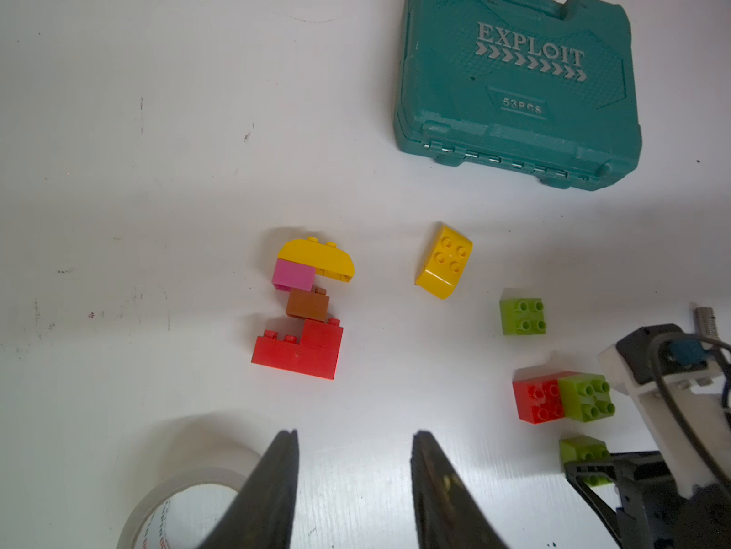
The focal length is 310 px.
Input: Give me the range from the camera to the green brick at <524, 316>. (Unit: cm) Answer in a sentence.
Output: The green brick at <524, 316> appears at a camera distance of 28.8 cm.
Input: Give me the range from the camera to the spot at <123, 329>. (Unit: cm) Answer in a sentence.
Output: The spot at <123, 329> appears at a camera distance of 23.7 cm.
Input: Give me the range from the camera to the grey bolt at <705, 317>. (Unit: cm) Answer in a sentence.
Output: The grey bolt at <705, 317> appears at a camera distance of 33.7 cm.
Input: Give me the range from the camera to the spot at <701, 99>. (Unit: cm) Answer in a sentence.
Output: The spot at <701, 99> appears at a camera distance of 41.3 cm.
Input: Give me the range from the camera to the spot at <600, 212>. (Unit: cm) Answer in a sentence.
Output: The spot at <600, 212> appears at a camera distance of 34.8 cm.
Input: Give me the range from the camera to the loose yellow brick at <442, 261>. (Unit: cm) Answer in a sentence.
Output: The loose yellow brick at <442, 261> appears at a camera distance of 28.0 cm.
